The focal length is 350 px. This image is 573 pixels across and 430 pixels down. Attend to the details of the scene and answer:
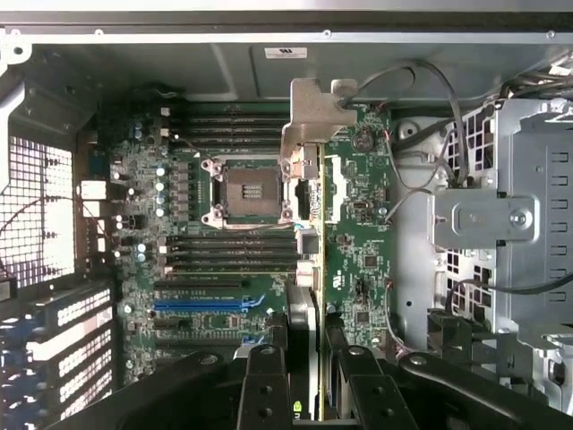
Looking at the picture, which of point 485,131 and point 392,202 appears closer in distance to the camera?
point 485,131

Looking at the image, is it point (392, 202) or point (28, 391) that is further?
point (392, 202)

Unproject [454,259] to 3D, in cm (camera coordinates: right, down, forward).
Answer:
(17.2, 4.1, 35.8)

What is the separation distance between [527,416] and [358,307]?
0.297m

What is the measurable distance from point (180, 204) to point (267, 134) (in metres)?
0.113

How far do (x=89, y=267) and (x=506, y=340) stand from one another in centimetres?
38.0

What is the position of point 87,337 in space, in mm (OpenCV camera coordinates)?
(-176, 104, 309)

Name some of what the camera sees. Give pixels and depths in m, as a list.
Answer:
- silver perforated drive cage [501, 215]: 0.285 m

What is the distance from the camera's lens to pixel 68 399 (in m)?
0.281

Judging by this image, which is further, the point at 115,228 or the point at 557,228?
the point at 115,228

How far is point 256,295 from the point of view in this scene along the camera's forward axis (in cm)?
36.4

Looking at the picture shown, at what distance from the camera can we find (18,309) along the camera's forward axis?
248 mm

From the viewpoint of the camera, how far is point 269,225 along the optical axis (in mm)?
360

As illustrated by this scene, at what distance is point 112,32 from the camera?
21.1cm

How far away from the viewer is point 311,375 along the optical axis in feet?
0.428

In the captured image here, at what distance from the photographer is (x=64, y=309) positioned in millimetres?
278

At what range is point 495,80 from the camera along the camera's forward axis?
30.4 cm

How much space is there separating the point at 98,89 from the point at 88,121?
30mm
